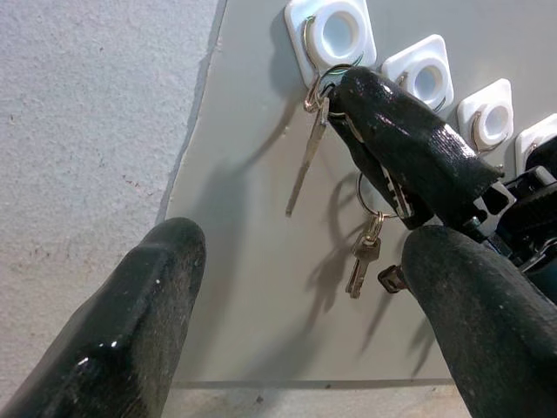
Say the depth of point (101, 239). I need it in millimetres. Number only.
164
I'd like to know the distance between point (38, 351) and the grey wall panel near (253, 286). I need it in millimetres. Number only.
109
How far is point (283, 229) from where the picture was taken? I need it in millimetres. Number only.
194
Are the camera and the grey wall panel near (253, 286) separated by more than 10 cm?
Yes
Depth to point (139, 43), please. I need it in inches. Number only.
5.7
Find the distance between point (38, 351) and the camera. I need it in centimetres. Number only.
17.0
